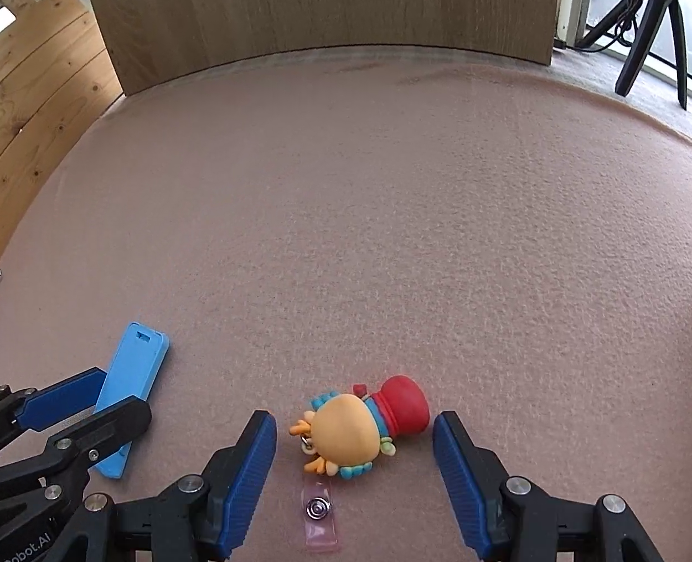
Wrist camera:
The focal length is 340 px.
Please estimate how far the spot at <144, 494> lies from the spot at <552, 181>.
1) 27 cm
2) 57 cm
1)
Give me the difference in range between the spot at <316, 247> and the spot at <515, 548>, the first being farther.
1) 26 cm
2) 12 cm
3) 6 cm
2)
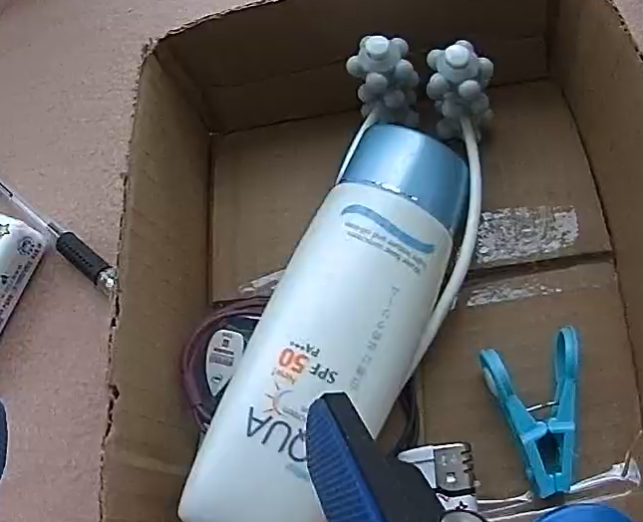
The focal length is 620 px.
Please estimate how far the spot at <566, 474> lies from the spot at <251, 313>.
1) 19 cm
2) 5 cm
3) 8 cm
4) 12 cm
4)
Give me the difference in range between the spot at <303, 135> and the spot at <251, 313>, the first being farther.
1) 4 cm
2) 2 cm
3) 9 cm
1)
